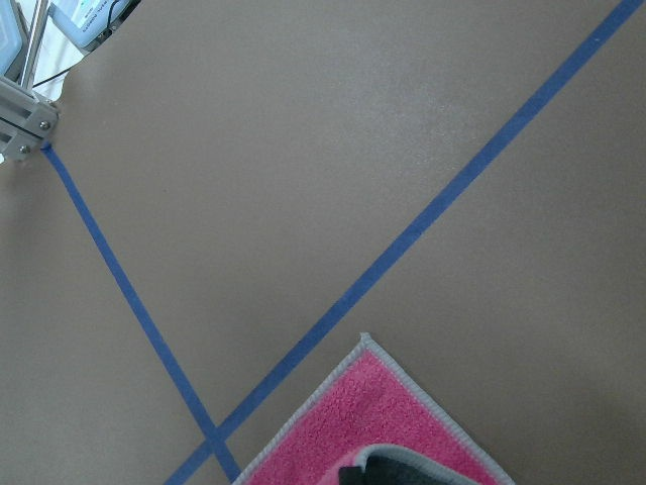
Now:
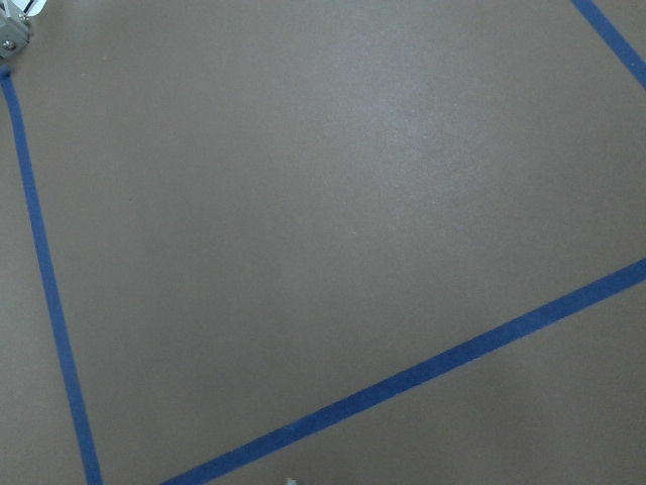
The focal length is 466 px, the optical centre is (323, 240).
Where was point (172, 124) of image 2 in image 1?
[180, 123]
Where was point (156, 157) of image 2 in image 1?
[175, 151]
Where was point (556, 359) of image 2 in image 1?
[548, 147]
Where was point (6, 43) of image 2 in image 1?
[42, 124]
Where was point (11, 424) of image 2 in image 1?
[120, 399]
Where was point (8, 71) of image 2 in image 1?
[49, 144]
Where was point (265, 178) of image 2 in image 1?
[263, 126]
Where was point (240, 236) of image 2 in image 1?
[257, 177]
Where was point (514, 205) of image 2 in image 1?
[468, 52]
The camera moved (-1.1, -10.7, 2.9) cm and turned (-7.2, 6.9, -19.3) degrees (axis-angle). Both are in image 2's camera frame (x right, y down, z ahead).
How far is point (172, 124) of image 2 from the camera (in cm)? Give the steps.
Match in image 1: (180, 123)
Lens distortion: small
Corrected for the turn = (180, 123) rotated by (7.2, -6.9, 19.3) degrees = (171, -2)
Disparity in y = -2 - 124 = -126 px
Pixels from centre = -2 - 240 = -242 px
Depth = (focal length * move down - pixels from centre * move ahead) / disparity = (466 * (-10.7) - (-242) * 2.9) / (-126) = (-4986.2 - (-701.8)) / (-126) = -4284.4 / (-126) = 34.0 cm
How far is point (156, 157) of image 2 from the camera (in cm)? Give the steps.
Match in image 1: (175, 151)
Lens distortion: small
Corrected for the turn = (175, 151) rotated by (7.2, -6.9, 19.3) degrees = (156, 26)
Disparity in y = 26 - 157 = -131 px
Pixels from centre = 26 - 240 = -214 px
Depth = (focal length * move down - pixels from centre * move ahead) / disparity = (466 * (-10.7) - (-214) * 2.9) / (-131) = (-4986.2 - (-620.6)) / (-131) = -4365.6 / (-131) = 33.3 cm
